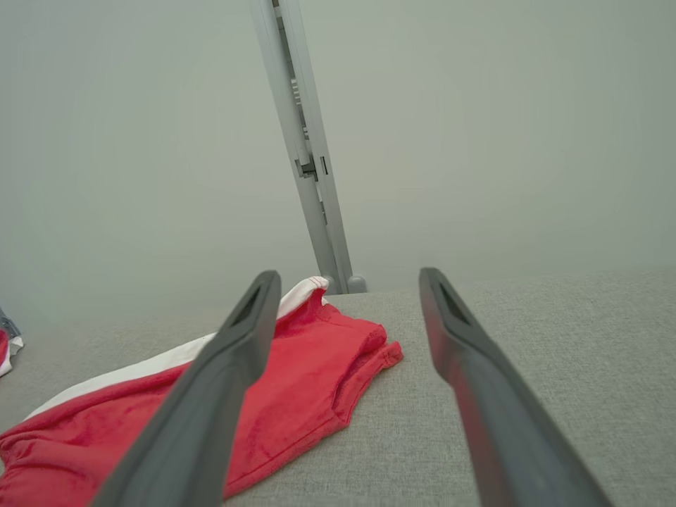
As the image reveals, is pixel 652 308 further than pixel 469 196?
No

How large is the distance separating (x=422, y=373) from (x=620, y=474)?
0.136 metres

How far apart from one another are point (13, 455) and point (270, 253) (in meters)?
0.569

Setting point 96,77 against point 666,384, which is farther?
point 96,77

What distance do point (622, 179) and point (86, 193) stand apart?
1.081 metres

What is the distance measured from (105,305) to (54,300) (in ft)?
0.526

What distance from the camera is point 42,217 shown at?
2.689 feet

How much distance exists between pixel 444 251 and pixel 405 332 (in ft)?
1.293

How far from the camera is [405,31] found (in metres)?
0.553

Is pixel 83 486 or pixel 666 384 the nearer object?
pixel 83 486

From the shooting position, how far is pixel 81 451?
0.728 feet

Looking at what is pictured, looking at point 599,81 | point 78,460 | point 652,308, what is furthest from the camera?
point 599,81

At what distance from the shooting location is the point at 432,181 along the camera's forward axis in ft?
2.121

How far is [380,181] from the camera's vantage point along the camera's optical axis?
2.171 feet

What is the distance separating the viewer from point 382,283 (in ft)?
2.474

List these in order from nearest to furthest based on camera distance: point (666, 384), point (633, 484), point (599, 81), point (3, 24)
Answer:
point (633, 484), point (666, 384), point (599, 81), point (3, 24)

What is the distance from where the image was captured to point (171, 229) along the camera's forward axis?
0.786 m

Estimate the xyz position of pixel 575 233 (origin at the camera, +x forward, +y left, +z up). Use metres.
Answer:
(0.646, -0.446, 0.038)

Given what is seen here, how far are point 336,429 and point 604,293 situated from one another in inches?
11.92

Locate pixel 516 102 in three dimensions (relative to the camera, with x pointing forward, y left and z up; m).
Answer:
(0.570, -0.296, 0.251)

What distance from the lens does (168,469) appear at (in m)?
0.054

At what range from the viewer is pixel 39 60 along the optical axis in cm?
66.0

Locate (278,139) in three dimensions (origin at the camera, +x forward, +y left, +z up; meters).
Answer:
(0.667, 0.115, 0.221)
